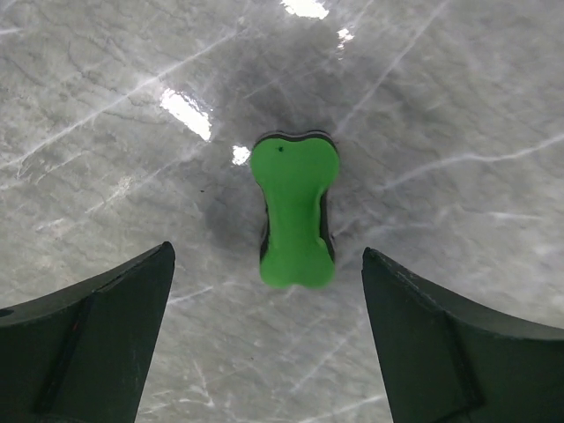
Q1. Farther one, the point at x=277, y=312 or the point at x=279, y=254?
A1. the point at x=277, y=312

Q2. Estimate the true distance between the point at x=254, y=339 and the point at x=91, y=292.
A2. roughly 137 mm

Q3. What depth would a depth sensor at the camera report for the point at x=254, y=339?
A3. roughly 211 mm

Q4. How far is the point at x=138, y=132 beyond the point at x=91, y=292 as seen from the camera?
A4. roughly 69 mm

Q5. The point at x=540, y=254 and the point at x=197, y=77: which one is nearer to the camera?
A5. the point at x=197, y=77

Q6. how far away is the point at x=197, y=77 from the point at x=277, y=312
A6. roughly 132 mm

